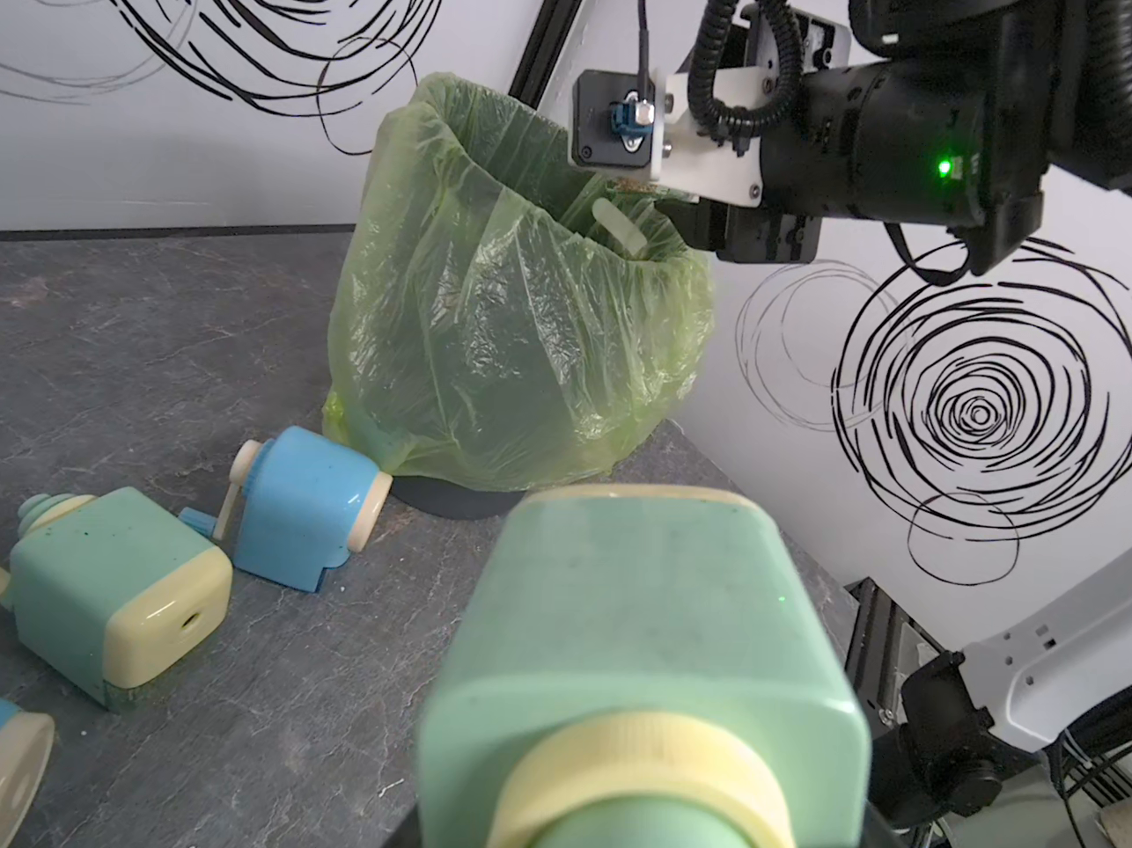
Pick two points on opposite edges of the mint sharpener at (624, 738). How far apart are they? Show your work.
Physical size: about 5.3 cm
Edge pixels: (415, 738), (870, 738)
Size in pixels = 870 - 415 = 455 px
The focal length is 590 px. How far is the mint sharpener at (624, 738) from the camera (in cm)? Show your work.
Depth = focal length * physical size / size in pixels = 590 * 5.3 / 455 = 6.9 cm
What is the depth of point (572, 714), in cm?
6.7
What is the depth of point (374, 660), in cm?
36.9
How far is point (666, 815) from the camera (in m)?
0.060
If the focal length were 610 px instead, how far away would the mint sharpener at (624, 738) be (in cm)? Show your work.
Depth = focal length * physical size / size in pixels = 610 * 5.3 / 455 = 7.1 cm
